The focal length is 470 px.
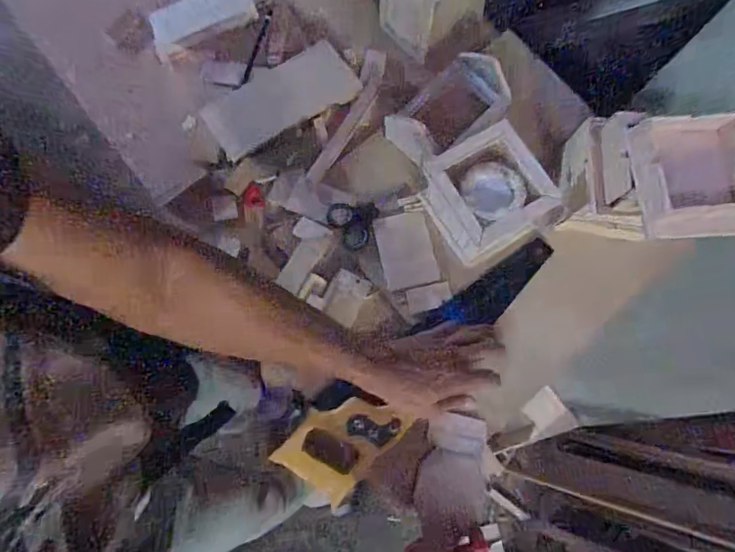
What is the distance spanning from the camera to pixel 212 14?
63.8 centimetres

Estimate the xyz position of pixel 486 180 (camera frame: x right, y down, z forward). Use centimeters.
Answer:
(13.1, -10.4, 50.1)

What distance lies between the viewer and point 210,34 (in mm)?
643

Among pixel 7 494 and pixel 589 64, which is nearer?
pixel 7 494

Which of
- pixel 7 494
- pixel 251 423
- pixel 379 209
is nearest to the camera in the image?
pixel 7 494

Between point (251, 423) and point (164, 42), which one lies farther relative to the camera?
point (164, 42)

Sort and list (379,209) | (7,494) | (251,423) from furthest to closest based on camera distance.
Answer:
(379,209), (251,423), (7,494)

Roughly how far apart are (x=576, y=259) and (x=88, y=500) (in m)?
0.566

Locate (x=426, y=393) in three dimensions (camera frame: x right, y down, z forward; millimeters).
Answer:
(69, 137, 538)

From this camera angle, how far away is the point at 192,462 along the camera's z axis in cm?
51.3

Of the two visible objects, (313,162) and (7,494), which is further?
(313,162)

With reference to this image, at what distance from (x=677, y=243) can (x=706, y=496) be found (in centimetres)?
64.6

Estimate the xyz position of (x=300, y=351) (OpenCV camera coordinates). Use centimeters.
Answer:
(-7.7, 8.8, 54.4)

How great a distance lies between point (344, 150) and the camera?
609 millimetres

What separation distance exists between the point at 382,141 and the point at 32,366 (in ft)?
1.501

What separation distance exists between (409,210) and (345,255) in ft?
0.321

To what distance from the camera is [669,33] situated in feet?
1.769

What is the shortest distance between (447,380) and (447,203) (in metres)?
0.204

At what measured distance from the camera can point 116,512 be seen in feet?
1.205

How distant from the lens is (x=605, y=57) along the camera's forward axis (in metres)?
0.587

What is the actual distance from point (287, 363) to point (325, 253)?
0.140m

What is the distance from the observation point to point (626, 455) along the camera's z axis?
100.1 cm

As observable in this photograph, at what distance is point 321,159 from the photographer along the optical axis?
608mm
